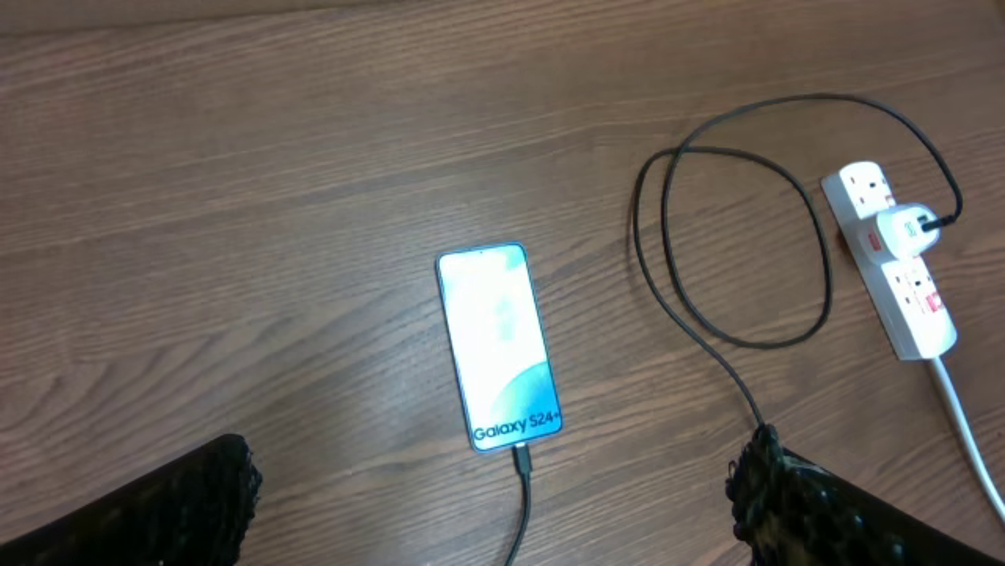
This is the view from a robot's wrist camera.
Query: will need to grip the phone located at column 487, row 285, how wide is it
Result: The phone located at column 487, row 285: about 75 millimetres.
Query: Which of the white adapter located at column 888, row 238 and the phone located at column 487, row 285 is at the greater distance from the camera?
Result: It's the white adapter.
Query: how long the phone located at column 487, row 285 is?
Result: Estimated 158 millimetres.
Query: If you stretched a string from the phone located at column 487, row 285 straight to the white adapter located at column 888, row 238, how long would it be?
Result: I get 384 millimetres.
